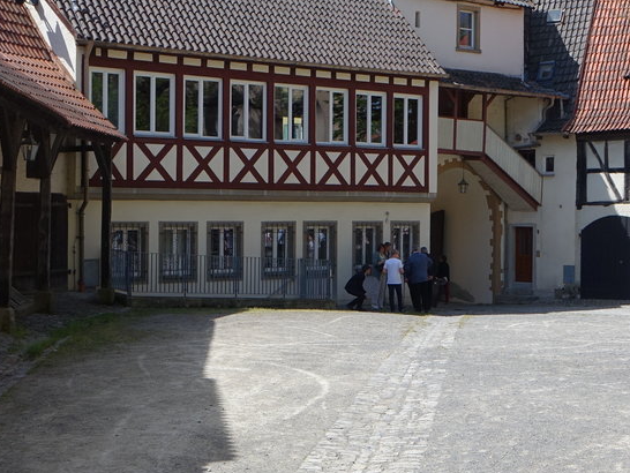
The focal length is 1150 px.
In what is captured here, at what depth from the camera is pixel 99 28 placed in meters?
23.1

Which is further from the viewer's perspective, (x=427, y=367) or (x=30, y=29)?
(x=30, y=29)

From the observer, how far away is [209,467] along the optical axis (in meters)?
8.07

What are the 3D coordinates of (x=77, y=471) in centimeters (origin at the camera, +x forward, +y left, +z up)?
(789, 162, -160)

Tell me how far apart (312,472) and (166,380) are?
413 centimetres

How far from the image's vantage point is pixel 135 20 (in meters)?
24.0

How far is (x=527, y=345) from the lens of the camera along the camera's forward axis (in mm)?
15844

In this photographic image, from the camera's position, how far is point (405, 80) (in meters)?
27.9

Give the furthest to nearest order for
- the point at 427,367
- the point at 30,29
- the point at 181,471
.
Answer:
the point at 30,29 → the point at 427,367 → the point at 181,471

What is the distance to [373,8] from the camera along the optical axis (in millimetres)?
29266

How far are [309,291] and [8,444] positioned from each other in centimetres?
1669

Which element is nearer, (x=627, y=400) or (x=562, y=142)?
(x=627, y=400)

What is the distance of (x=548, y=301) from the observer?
31.2 m

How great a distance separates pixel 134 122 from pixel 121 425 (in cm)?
1518

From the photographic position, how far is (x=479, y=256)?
32.6 metres

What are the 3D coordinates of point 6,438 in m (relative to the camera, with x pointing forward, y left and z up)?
(8.91, 2.38, -1.56)

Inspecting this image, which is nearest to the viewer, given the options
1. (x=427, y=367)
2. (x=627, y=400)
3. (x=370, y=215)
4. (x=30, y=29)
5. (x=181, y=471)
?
(x=181, y=471)

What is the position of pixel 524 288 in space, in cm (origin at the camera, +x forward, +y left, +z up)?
(3267, -597, -149)

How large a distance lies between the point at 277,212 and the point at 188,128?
2975 mm

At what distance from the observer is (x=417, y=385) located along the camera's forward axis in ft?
39.2

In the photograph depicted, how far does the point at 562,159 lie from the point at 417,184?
5691 mm

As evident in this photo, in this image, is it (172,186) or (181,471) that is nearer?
(181,471)

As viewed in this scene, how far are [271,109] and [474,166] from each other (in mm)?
7476
